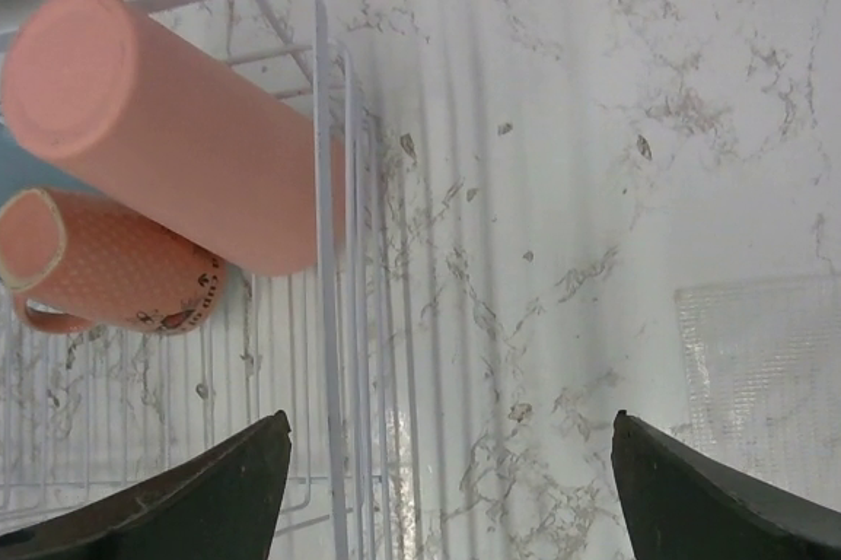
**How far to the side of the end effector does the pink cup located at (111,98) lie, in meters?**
Probably 0.108 meters left.

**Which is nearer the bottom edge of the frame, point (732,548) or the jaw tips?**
Point (732,548) is closer to the bottom edge than the jaw tips.

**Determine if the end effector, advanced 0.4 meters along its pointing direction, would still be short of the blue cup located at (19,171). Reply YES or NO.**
NO

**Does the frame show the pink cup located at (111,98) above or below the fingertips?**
The pink cup located at (111,98) appears above the fingertips in the frame.

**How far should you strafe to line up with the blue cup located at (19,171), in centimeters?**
Something like 21.3 centimeters left.

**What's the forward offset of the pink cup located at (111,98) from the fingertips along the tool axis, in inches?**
Approx. 3.9 inches.

